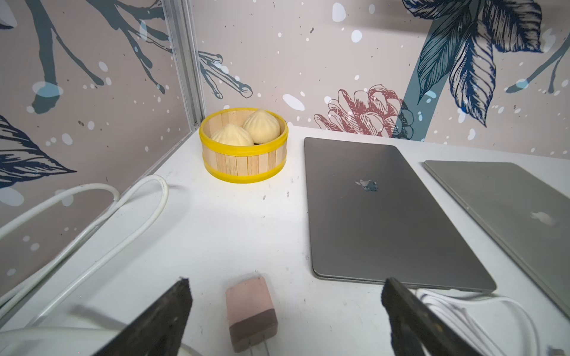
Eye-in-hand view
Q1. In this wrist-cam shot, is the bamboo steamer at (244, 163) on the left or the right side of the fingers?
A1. Left, that's it.

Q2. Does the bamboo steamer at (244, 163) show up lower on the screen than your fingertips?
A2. No.

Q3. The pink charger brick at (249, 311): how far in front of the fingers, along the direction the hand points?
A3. 4.6 centimeters.

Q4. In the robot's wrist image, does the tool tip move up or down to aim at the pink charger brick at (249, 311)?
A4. Should be down.

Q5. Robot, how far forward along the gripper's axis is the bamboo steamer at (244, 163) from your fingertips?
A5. 23.3 centimeters more.

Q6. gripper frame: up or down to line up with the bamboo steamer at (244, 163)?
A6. It's down.

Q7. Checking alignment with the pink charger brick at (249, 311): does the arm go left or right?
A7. Pretty sure it's left.

